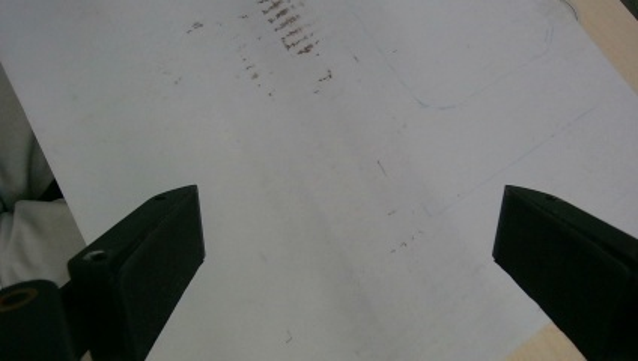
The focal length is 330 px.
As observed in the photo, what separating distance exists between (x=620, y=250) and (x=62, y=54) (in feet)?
1.253

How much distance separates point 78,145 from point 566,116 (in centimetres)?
43.7

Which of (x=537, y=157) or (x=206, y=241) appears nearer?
(x=206, y=241)

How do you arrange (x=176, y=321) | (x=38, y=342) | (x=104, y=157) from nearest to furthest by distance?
(x=38, y=342) → (x=176, y=321) → (x=104, y=157)

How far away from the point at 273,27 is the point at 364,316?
0.267 meters

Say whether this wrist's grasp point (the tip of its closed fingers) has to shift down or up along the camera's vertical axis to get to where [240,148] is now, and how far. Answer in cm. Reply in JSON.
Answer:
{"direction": "up", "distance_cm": 3.4}

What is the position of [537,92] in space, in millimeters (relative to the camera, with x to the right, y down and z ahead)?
(210, -84, 311)

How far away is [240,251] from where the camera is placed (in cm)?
26.0

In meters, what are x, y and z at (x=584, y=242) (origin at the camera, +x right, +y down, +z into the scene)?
(0.055, 0.013, 0.067)

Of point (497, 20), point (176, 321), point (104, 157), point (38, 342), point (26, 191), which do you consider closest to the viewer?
point (38, 342)

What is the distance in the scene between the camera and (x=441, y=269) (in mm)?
267

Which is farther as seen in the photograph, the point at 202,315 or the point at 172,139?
the point at 172,139

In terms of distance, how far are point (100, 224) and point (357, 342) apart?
0.726 feet

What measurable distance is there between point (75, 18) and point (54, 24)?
0.060ft

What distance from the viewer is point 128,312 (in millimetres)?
62

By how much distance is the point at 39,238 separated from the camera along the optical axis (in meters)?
0.361

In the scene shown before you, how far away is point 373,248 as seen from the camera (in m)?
0.267

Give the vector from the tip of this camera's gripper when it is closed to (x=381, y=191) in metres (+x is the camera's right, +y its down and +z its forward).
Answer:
(0.045, 0.003, 0.166)

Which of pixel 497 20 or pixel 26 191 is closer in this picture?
pixel 497 20

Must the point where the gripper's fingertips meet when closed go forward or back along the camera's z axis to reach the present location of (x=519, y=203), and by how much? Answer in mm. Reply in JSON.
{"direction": "back", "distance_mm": 27}

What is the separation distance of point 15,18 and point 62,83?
0.078 m

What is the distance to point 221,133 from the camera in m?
0.280

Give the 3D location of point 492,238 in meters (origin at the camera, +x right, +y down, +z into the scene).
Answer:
(0.148, 0.050, 0.276)

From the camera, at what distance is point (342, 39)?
1.012ft

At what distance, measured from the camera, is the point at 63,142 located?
10.61 inches

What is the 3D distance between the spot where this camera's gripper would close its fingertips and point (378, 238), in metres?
0.168

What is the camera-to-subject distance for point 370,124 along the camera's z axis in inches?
11.48
